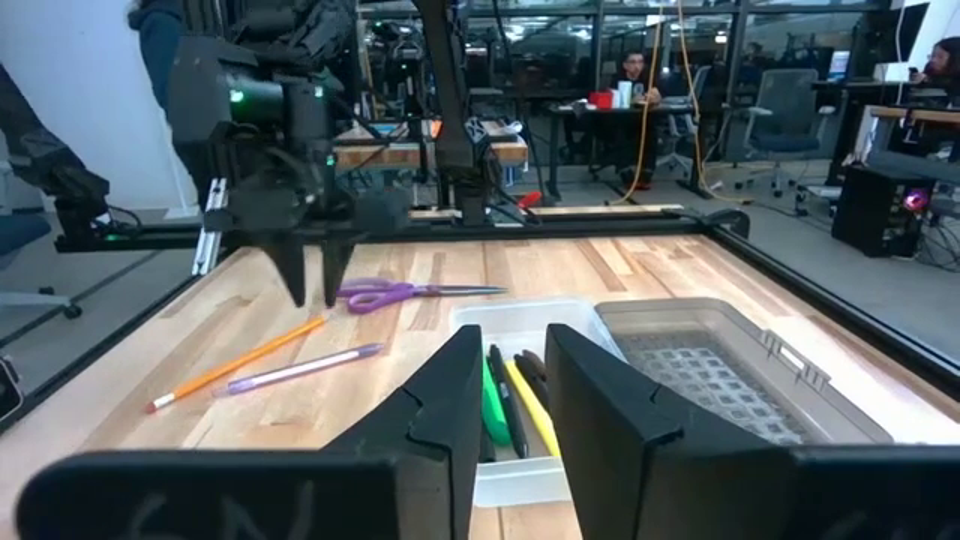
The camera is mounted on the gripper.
The straight-line distance between the gripper tips and the purple pen @ (261, 380) is 394 mm.
To face the green pen @ (495, 420) head-on, the hand should translate 1 mm to the left and 166 mm down.
Counting only the direction the gripper points, the green pen @ (495, 420) is ahead of the jaw tips by 192 mm.
The separation between the fingertips and the black pen @ (498, 369) measures 303 mm.
